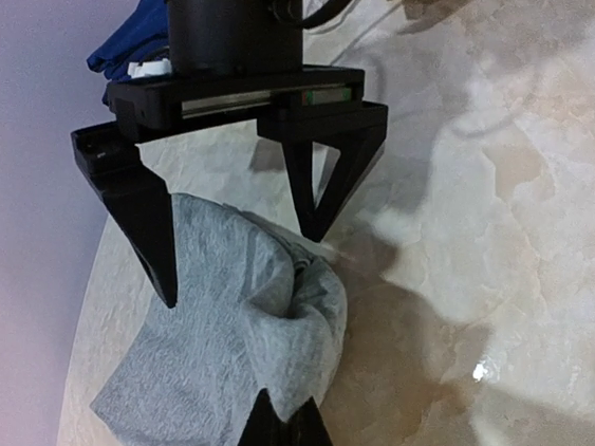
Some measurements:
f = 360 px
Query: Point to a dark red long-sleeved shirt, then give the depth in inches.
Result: This image doesn't seem to have a dark red long-sleeved shirt in it.
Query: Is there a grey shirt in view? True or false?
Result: true
